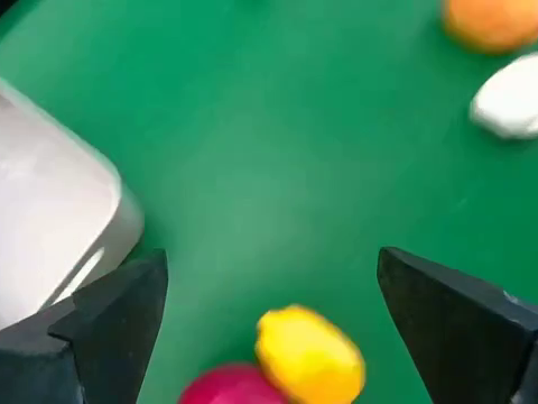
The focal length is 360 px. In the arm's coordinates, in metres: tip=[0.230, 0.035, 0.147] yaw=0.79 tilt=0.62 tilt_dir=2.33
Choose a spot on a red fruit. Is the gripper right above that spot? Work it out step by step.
Red fruit: pixel (229, 385)
Going straight down, the gripper lands at: (248, 290)
Offset right in the picture ≈ -0.013 m
Offset up in the picture ≈ -0.054 m
Picture right, in the arm's axes = (cos(yaw), sin(yaw)) = (cos(0.79), sin(0.79)) = (0.704, 0.710)
Picture up, in the arm's axes = (-sin(yaw), cos(yaw)) = (-0.710, 0.704)
Move = offset right × picture right + offset up × picture up = -0.013 × (0.704, 0.710) + (-0.054) × (-0.710, 0.704) = (0.029, -0.047) m
Goal = tip + move = (0.230, 0.035) + (0.029, -0.047) = (0.259, -0.012) m
Distance to move = √(0.029² + (-0.047)²) = 0.055 m
Lined up (within 0.02 m)? 0.055 ≥ 0.02, so no
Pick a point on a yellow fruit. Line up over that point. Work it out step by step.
Yellow fruit: pixel (311, 354)
Going straight down, the gripper lands at: (248, 290)
Offset right in the picture ≈ 0.035 m
Offset up in the picture ≈ -0.038 m
Picture right, in the arm's axes = (cos(yaw), sin(yaw)) = (cos(0.79), sin(0.79)) = (0.704, 0.710)
Picture up, in the arm's axes = (-sin(yaw), cos(yaw)) = (-0.710, 0.704)
Move = offset right × picture right + offset up × picture up = 0.035 × (0.704, 0.710) + (-0.038) × (-0.710, 0.704) = (0.052, -0.002) m
Goal = tip + move = (0.230, 0.035) + (0.052, -0.002) = (0.282, 0.033) m
Distance to move = √(0.052² + (-0.002)²) = 0.052 m
Lined up to begin with (within 0.02 m)? 0.052 ≥ 0.02, so no
